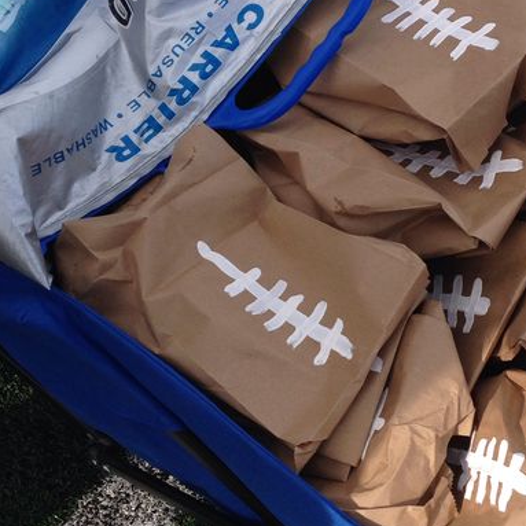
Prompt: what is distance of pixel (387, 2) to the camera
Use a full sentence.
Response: Pixel (387, 2) appears at a camera distance of 105.5 centimetres.

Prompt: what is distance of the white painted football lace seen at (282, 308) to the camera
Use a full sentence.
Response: The white painted football lace seen at (282, 308) appears at a camera distance of 93.1 centimetres.

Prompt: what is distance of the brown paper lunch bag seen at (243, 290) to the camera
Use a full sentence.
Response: The brown paper lunch bag seen at (243, 290) appears at a camera distance of 93.6 centimetres.

